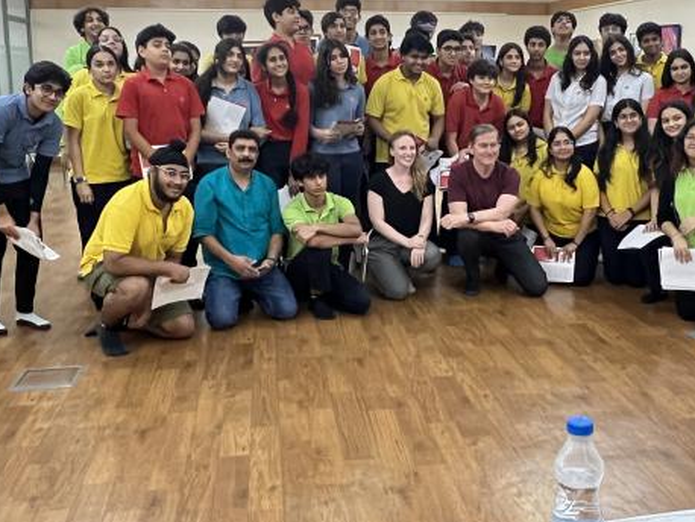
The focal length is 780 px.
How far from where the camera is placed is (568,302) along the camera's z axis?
4.98 metres

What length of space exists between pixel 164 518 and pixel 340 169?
120 inches

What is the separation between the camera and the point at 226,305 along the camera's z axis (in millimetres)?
4560

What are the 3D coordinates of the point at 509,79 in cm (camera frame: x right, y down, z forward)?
(125, -141, 590)

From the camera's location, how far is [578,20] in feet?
38.6

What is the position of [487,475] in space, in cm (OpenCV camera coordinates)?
(51, 77, 288)

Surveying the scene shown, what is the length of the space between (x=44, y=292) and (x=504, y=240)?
306 cm

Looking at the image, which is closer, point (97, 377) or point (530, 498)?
point (530, 498)

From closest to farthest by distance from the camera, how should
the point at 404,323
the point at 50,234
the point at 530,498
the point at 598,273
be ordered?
the point at 530,498 < the point at 404,323 < the point at 598,273 < the point at 50,234

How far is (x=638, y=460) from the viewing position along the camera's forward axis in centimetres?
295

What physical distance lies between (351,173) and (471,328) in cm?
144

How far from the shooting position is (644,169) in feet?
16.3

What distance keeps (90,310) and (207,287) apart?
0.83 metres

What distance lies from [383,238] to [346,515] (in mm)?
2769

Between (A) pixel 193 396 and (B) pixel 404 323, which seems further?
(B) pixel 404 323

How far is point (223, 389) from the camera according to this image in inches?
147

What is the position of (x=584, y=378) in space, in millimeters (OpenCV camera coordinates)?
(1146, 565, 3744)

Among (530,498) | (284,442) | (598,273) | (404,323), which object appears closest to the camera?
(530,498)

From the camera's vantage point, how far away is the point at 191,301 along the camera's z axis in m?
4.86

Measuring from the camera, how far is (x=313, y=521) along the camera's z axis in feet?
8.62

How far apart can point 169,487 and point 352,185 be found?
288 cm

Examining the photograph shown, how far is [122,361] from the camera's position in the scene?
412cm
